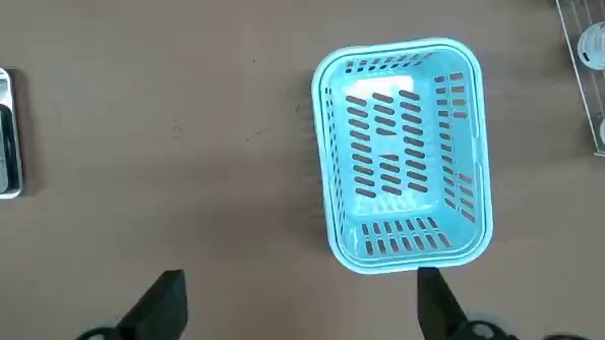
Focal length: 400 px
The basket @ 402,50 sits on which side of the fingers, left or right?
right
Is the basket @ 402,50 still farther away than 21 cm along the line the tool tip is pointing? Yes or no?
yes
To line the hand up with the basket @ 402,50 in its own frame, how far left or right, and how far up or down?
9.5 cm to the right and 11.5 cm up
